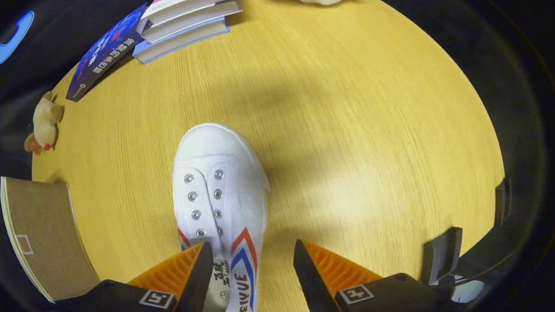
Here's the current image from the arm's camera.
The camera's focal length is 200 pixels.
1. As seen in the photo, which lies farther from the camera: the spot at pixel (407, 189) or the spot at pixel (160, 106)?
Of the spot at pixel (407, 189) and the spot at pixel (160, 106), the one with the larger depth is the spot at pixel (160, 106).
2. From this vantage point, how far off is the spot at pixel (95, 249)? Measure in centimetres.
The spot at pixel (95, 249) lies at roughly 21.0 centimetres from the camera.
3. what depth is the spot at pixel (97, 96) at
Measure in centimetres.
The camera sees the spot at pixel (97, 96) at a depth of 26.6 centimetres.
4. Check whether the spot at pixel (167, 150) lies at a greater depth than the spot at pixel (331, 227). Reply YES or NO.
YES
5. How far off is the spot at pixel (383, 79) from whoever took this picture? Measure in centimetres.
Looking through the camera, the spot at pixel (383, 79) is about 20.5 centimetres away.
